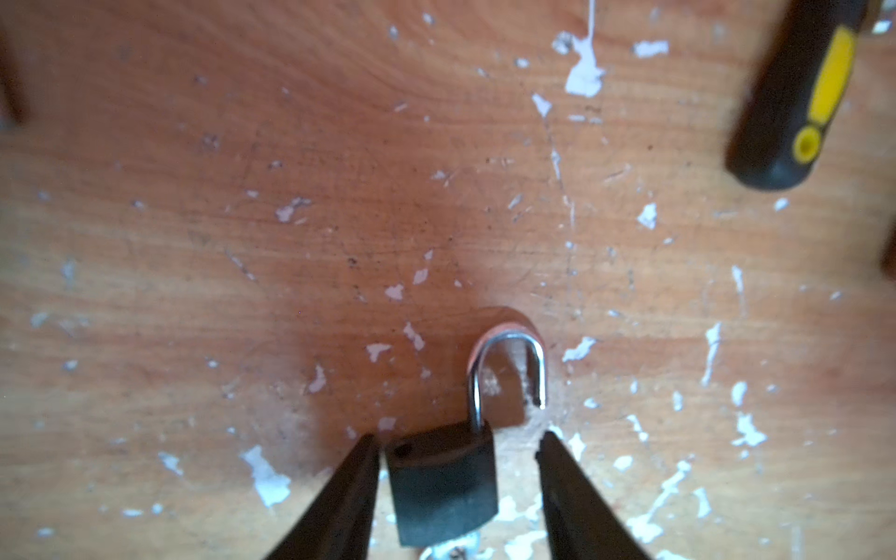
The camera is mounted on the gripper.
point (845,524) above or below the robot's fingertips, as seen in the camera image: below
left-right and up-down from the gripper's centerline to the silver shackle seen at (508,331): 2 centimeters right, 3 centimeters up
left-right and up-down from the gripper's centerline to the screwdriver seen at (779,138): 9 centimeters right, 8 centimeters up
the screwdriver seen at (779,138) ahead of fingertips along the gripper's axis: 3 centimeters
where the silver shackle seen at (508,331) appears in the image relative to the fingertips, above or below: above
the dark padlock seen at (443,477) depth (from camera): 9 centimeters
